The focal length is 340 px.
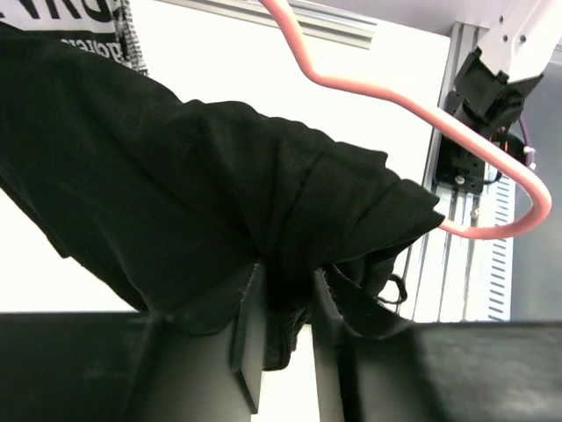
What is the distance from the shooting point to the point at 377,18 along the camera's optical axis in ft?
2.34

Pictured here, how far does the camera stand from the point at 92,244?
0.17 m

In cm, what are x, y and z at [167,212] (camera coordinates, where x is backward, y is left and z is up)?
(-14.4, 5.0, 0.0)

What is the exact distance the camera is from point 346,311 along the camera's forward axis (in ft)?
0.26

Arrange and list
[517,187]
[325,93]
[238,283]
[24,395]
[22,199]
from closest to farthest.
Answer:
[24,395] → [238,283] → [22,199] → [517,187] → [325,93]

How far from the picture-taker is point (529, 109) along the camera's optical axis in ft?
1.92

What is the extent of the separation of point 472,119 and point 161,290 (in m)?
0.47

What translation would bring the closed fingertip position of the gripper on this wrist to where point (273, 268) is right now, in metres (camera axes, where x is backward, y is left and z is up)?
(0.021, 0.005, -0.002)

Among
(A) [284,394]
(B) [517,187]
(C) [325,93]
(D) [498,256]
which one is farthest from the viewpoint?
(C) [325,93]

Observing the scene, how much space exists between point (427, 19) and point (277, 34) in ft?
1.03

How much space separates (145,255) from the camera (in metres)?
0.15

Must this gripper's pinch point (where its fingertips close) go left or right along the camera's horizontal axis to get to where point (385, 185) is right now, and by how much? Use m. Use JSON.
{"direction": "right", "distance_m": 0.034}

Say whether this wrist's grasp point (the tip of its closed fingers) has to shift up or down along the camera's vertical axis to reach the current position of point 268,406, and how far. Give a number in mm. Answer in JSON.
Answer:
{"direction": "down", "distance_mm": 185}

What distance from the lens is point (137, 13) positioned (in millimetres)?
666

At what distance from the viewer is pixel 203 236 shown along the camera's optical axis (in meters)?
0.14

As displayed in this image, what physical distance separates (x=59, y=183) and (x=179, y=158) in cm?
7.2

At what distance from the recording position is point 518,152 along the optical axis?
52.7cm

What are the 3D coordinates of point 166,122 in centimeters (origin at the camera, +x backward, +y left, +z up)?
(-13.4, 4.7, 3.5)

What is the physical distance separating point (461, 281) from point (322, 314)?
417mm

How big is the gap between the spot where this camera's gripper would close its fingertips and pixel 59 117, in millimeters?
119

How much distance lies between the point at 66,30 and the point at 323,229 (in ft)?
1.02

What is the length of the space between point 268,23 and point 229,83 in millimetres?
175

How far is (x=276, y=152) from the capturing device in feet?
0.40

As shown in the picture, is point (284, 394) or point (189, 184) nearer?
point (189, 184)

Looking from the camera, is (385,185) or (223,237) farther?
(223,237)

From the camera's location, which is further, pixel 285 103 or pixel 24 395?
pixel 285 103

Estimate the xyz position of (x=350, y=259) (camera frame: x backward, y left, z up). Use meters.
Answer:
(-0.122, -0.023, -0.017)
